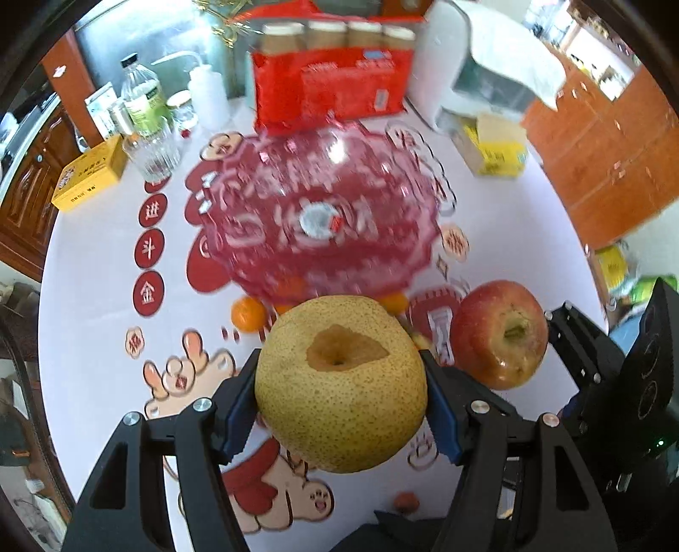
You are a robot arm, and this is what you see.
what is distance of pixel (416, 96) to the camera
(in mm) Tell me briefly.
Pixel (416, 96) has a depth from the camera of 403 mm.
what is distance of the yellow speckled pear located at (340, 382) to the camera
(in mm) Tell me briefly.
The yellow speckled pear located at (340, 382) has a depth from the camera of 74 mm.
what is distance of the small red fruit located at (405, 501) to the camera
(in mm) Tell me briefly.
The small red fruit located at (405, 501) has a depth from the camera of 240 mm.
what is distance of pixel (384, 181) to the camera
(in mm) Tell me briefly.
Pixel (384, 181) has a depth from the camera of 332 mm.
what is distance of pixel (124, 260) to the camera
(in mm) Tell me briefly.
Pixel (124, 260) has a depth from the camera of 285 mm.
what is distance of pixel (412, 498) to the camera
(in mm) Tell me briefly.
Pixel (412, 498) has a depth from the camera of 242 mm.
